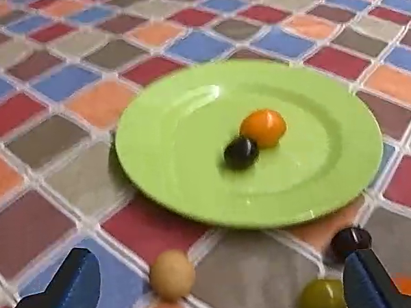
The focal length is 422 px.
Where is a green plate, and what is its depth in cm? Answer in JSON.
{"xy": [172, 161], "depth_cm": 33.2}
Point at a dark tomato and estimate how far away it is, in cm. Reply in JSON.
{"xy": [242, 152], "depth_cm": 31.6}
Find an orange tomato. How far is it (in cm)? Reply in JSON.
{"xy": [264, 128], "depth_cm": 33.4}
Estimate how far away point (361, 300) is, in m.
0.101
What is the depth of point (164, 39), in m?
0.535
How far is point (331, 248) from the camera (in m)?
0.259
